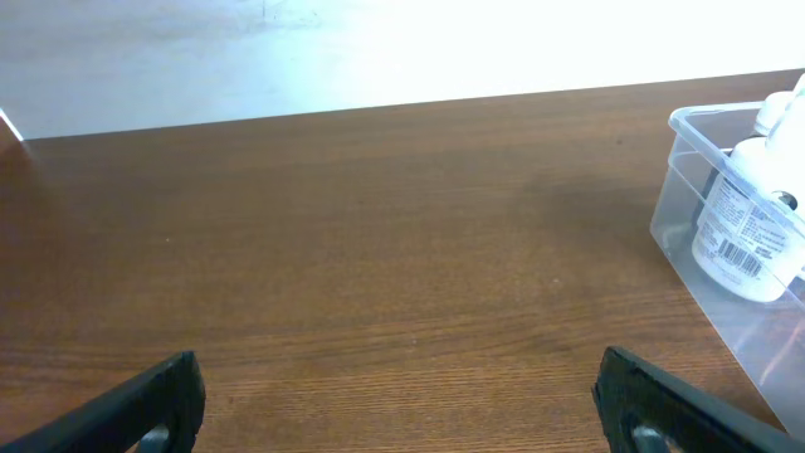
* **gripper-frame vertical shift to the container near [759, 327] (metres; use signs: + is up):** -0.08
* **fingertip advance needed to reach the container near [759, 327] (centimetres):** 11
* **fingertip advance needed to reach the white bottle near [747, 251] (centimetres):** 13
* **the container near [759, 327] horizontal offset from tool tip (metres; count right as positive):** +0.20
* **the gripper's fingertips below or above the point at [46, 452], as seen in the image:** above
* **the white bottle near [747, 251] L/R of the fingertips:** right
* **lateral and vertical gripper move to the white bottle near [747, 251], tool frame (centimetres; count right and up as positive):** [+20, -4]
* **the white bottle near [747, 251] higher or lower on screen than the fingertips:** higher
